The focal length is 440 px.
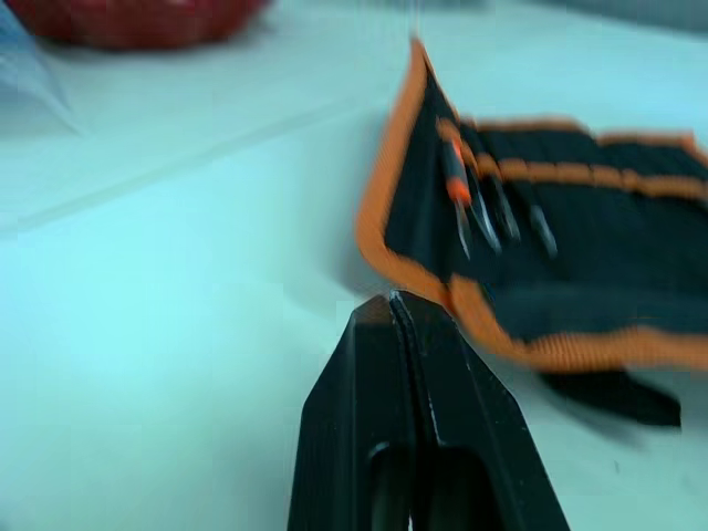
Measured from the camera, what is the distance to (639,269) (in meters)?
0.171

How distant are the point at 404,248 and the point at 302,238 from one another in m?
0.045

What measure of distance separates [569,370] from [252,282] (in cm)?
10.7

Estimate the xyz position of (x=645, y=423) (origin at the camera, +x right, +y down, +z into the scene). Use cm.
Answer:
(8.3, 4.6, 12.3)

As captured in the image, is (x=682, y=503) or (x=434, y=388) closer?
(x=434, y=388)

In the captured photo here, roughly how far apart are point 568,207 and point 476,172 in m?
0.044

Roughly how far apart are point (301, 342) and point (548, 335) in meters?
0.074

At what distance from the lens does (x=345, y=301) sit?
15.0cm

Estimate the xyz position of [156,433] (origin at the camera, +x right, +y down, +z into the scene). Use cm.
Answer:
(-5.0, 4.3, 10.9)

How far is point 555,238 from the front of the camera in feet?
0.592

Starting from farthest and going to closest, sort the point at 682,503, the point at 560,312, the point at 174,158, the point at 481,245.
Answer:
the point at 174,158 → the point at 481,245 → the point at 560,312 → the point at 682,503

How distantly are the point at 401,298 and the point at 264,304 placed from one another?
0.072m

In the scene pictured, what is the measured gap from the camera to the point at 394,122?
0.626ft

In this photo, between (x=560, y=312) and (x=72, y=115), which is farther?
(x=72, y=115)

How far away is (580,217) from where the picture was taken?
19.3 cm

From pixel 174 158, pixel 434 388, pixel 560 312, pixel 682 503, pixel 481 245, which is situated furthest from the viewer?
pixel 174 158

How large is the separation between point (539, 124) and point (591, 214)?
9.2 cm

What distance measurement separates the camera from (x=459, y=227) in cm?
17.4

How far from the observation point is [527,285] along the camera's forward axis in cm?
15.8

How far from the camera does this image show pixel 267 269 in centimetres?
16.0

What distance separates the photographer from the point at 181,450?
0.347 ft

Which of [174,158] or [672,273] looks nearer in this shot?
[672,273]

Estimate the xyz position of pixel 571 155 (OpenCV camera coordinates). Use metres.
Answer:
(0.118, -0.058, 0.235)
